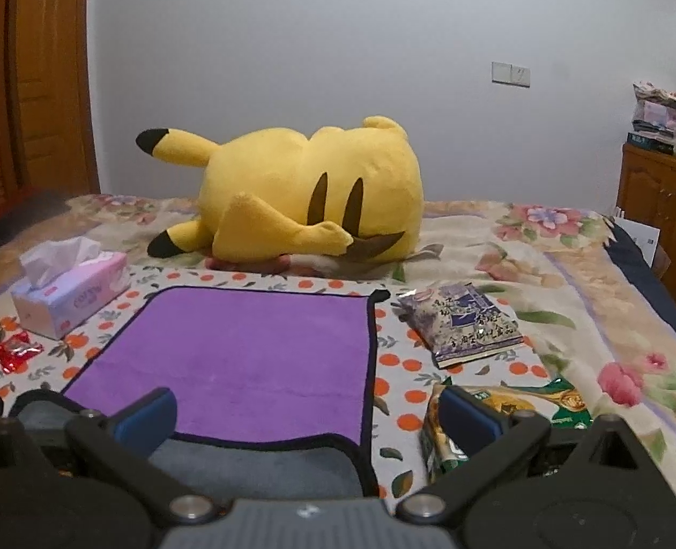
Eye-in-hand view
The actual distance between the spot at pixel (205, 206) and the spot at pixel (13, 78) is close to 732 millimetres.
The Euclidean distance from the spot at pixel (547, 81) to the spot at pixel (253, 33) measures 1289 millimetres.
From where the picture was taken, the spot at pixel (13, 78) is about 678 millimetres away.
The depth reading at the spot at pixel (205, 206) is 653 millimetres.
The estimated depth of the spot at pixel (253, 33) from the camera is 1479 millimetres.
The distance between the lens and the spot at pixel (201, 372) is 366 millimetres.
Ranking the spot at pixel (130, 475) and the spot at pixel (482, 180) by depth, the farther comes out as the spot at pixel (482, 180).
